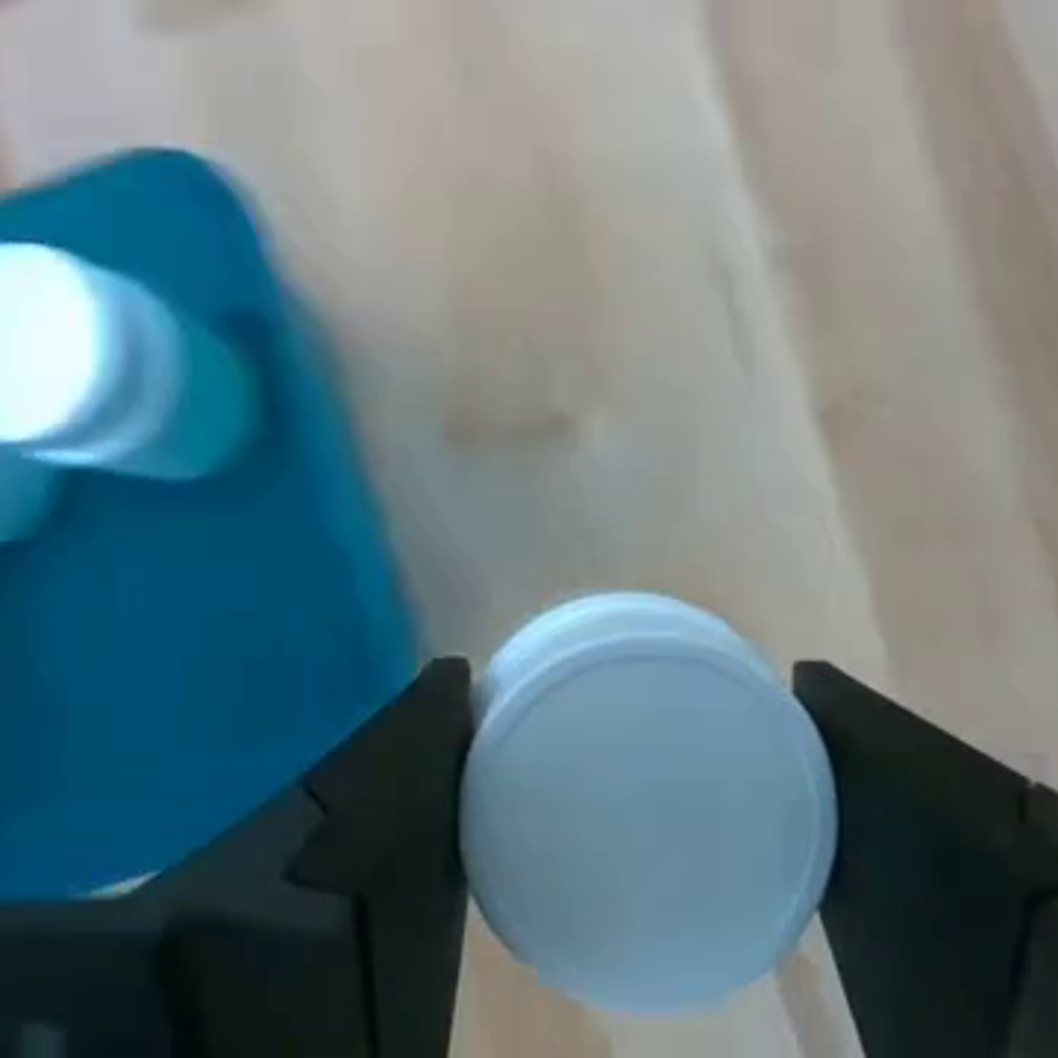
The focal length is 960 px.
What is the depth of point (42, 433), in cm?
16.6
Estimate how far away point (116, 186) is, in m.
0.17
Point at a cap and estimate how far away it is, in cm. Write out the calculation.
Location: (648, 800)
Opposite edges: (465, 765), (832, 847)
Apparent span = sqrt((832 - 465)^2 + (847 - 765)^2) = 376 px
True span ≈ 3.4 cm
Depth = focal length * true span / apparent span = 960 * 3.4 / 376 = 8.7 cm
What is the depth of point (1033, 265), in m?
0.23
